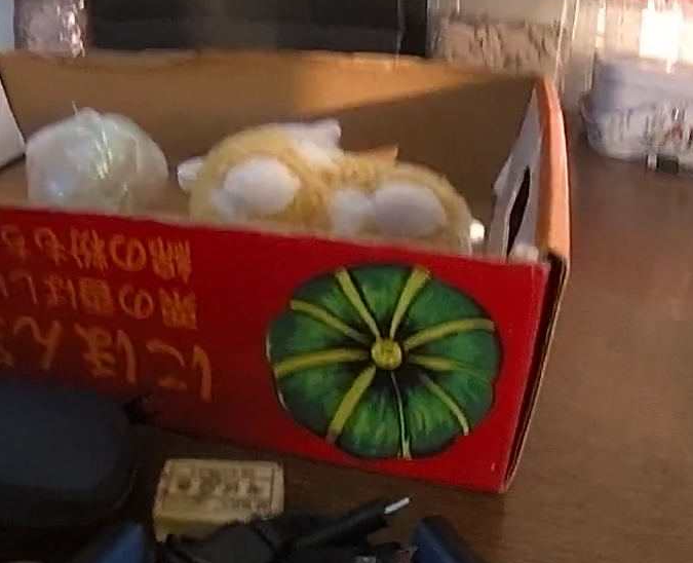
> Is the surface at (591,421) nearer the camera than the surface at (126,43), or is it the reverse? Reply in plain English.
Between the surface at (591,421) and the surface at (126,43), the lens is nearest to the surface at (591,421).
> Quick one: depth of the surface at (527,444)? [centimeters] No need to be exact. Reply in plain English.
The depth of the surface at (527,444) is 23 cm.
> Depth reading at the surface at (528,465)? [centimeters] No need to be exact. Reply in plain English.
The distance from the camera to the surface at (528,465) is 22 cm.
